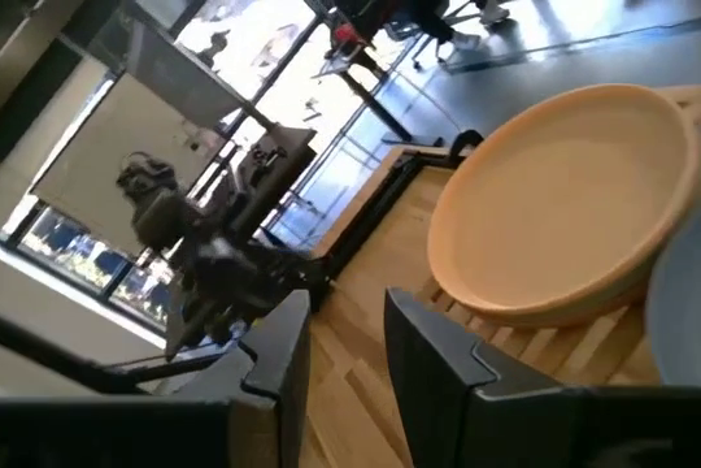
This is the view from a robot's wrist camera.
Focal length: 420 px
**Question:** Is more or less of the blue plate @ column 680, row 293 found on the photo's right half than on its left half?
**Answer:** more

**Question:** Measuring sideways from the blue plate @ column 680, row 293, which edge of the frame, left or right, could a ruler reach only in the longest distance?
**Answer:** left

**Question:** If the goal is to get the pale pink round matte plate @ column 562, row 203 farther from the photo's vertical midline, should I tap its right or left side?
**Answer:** left

